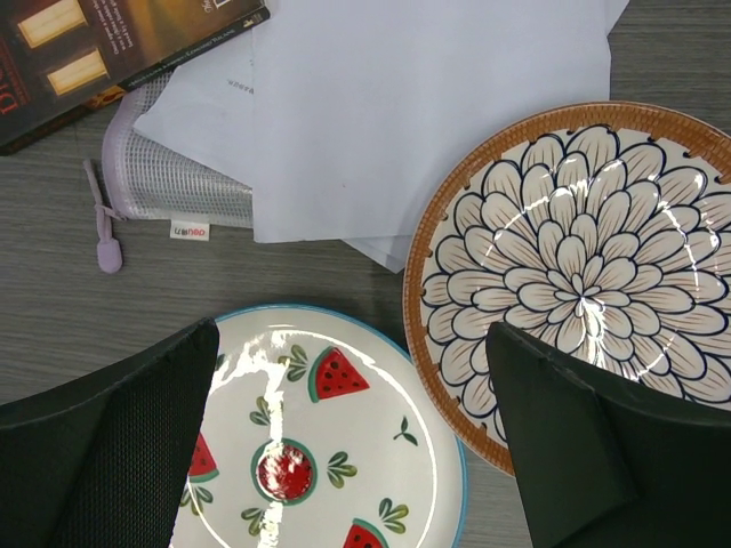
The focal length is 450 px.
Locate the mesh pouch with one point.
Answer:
(171,183)

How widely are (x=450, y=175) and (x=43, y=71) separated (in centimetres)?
25.3

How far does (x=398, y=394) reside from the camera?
0.862 ft

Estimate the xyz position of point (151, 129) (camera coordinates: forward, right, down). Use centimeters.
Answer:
(26.3, -12.7, -8.7)

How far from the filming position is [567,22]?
0.836ft

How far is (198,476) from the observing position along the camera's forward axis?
0.905 feet

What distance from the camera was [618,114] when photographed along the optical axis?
22.8 cm

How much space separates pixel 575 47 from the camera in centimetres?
25.4

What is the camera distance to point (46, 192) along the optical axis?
0.29m

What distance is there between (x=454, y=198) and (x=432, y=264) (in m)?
0.04

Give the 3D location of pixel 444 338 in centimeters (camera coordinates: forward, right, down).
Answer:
(25.0, 4.4, 3.5)

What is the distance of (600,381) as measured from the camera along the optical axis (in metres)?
0.09

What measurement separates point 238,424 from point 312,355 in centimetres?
6.3

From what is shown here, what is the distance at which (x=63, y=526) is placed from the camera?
0.07 metres

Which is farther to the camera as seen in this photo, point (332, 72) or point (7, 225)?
point (7, 225)

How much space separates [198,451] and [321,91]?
23.1 cm

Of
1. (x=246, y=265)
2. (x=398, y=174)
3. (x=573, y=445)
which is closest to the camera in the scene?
(x=573, y=445)

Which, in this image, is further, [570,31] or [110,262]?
[110,262]
